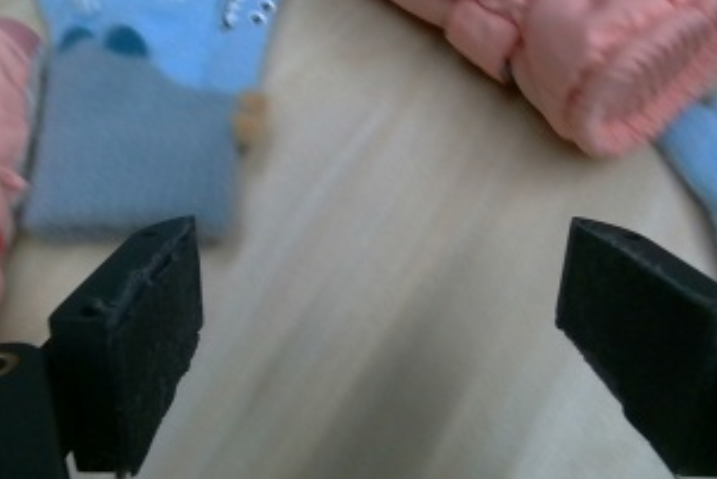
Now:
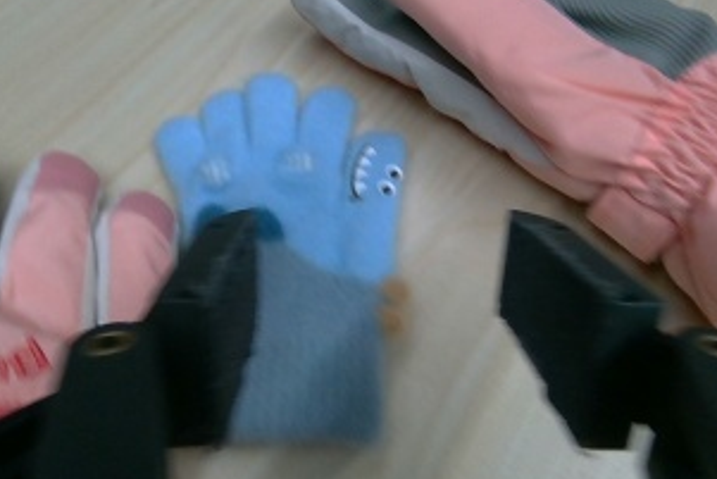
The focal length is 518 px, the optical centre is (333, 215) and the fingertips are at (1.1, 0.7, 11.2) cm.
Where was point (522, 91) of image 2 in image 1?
out of view
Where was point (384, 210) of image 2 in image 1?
[253, 37]
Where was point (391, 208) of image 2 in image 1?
[261, 36]
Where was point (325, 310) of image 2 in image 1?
[181, 118]
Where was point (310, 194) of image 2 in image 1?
[180, 21]
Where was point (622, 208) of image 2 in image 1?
[472, 18]
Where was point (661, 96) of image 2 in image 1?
out of view
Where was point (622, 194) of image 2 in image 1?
[471, 2]
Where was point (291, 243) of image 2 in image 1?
[155, 62]
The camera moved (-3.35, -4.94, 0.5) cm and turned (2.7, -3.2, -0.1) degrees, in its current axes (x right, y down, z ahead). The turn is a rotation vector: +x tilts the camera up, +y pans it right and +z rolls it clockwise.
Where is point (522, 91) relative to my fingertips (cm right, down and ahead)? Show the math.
Same point in image 1: out of view, so can't triangulate
Depth by eye ≈ 14.7 cm
Right of the camera = (x − centre x) × depth ÷ focal length = (522 − 333) × 14.7 ÷ 518 = 5.4 cm
Down from the camera = (y − centre y) × depth ÷ focal length = (91 − 215) × 14.7 ÷ 518 = -3.5 cm
From the fingertips = (right, down, depth) − fingertips = (5.4, -3.5, 14.7) − (1.1, 0.7, 11.2) = (4.3, -4.2, 3.5) cm
Would closing now pinch that exact spot? no
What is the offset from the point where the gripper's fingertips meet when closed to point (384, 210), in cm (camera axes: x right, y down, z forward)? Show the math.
Same point in image 1: (253, 37)
Lens distortion: small
With the camera's turn undone = (253, 37) rotated by (-2.7, 3.2, 0.1) degrees = (284, 65)
Parallax in y = 65 − 210 = -145 px
Pixels from centre = 65 − 215 = -150 px
Depth = (focal length × move down − pixels from centre × move ahead) ÷ parallax = (518 × (-4.94) − (-150) × 0.5) ÷ (-145) = (-2558.92 − (-75)) ÷ (-145) = -2483.92 ÷ (-145) = 17.1 cm
Right of the camera = (x − centre x) × depth ÷ focal length = (384 − 333) × 17.1 ÷ 518 = 1.7 cm
Down from the camera = (y − centre y) × depth ÷ focal length = (210 − 215) × 17.1 ÷ 518 = -0.2 cm
From the fingertips = (right, down, depth) − fingertips = (1.7, -0.2, 17.1) − (1.1, 0.7, 11.2) = (0.6, -0.9, 5.9) cm
Would closing now pinch that exact spot? no
